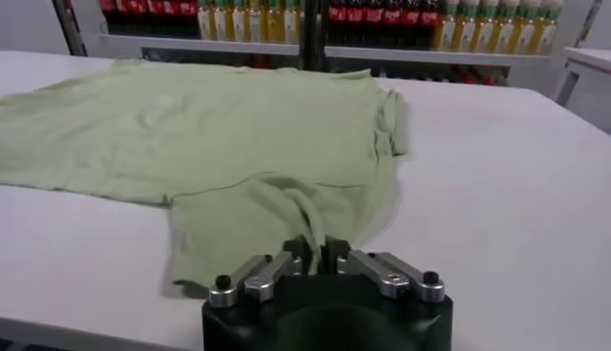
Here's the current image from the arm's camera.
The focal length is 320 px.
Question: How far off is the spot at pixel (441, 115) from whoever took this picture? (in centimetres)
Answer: 49.0 cm.

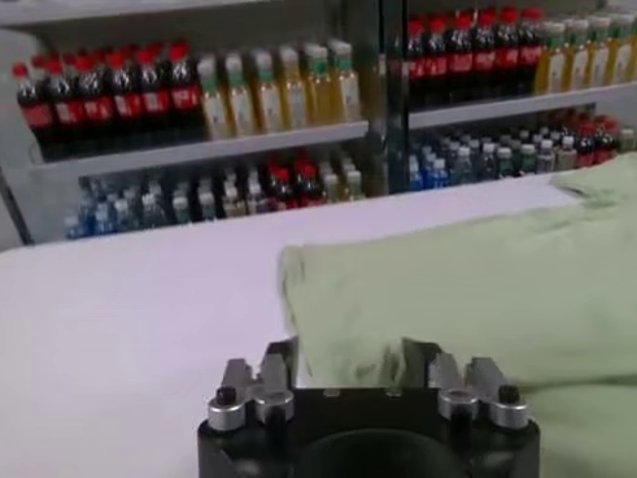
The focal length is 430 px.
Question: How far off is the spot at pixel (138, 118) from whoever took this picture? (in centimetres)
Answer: 111.0 cm.

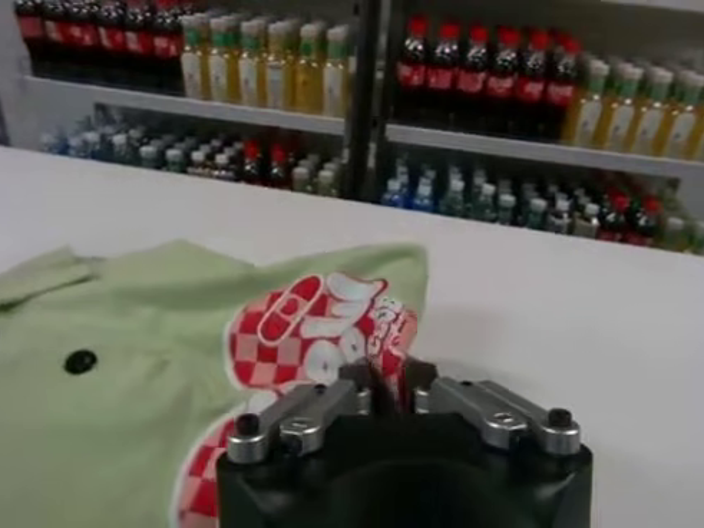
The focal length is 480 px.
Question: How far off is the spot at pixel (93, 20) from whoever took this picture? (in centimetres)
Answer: 121.5 cm.

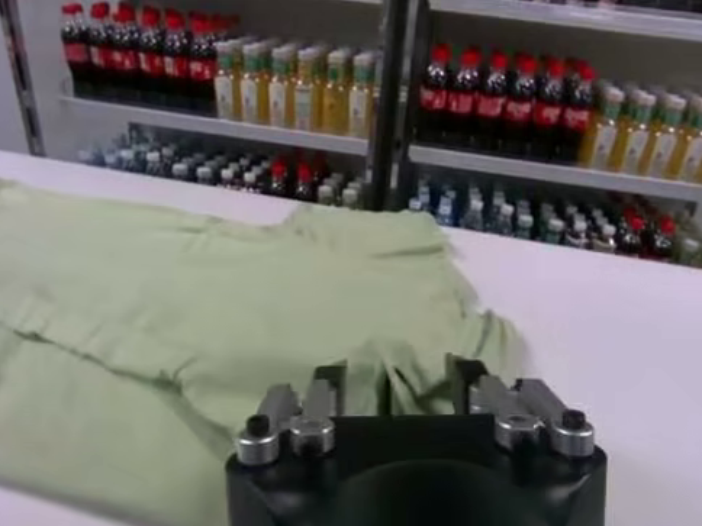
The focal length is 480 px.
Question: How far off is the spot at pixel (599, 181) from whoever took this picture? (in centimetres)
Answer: 115.9 cm.

